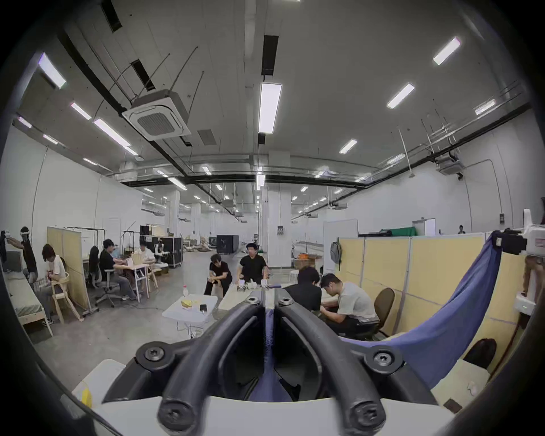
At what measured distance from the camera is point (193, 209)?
756.7 centimetres

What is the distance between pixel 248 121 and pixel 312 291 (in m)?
5.429

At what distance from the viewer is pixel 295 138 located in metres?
5.967

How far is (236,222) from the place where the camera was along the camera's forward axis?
7.858 metres

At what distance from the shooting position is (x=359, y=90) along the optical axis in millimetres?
3159

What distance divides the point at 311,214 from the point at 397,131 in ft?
18.572

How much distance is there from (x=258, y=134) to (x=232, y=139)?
106.6cm

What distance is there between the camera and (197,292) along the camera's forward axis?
3496 mm

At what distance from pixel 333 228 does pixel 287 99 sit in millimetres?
3911

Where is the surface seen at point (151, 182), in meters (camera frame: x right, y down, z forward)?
(-5.220, -1.589, 5.601)

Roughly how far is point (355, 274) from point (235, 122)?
18.521ft

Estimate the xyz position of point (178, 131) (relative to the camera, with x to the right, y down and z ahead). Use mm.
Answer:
(-1717, -1582, 2336)

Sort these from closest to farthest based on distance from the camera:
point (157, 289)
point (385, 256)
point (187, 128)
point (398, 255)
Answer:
point (398, 255)
point (385, 256)
point (187, 128)
point (157, 289)

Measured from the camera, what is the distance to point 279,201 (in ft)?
22.493

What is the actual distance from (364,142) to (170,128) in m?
6.954

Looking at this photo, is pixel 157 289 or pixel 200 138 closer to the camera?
pixel 157 289

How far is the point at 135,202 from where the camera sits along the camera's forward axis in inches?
182.74

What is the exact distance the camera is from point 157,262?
480.4cm

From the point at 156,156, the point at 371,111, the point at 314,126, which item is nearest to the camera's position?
the point at 371,111

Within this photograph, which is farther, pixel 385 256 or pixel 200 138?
pixel 200 138

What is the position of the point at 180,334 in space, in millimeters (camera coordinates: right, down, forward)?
(-1320, 1660, 1671)

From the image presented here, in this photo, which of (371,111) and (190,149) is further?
(190,149)

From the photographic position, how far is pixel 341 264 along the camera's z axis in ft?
10.119
